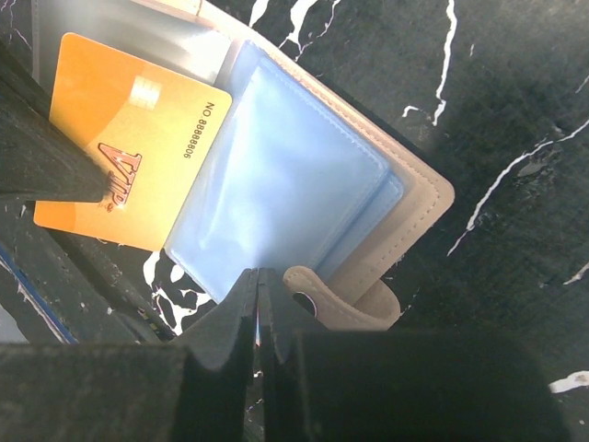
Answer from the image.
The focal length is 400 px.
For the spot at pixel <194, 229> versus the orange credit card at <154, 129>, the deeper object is the spot at pixel <194, 229>.
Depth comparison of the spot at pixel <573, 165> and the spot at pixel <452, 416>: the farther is the spot at pixel <573, 165>.
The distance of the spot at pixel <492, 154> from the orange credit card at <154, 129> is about 106 millimeters.
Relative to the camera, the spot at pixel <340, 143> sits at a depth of 123 millimeters.
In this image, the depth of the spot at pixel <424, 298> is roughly 131 millimeters.
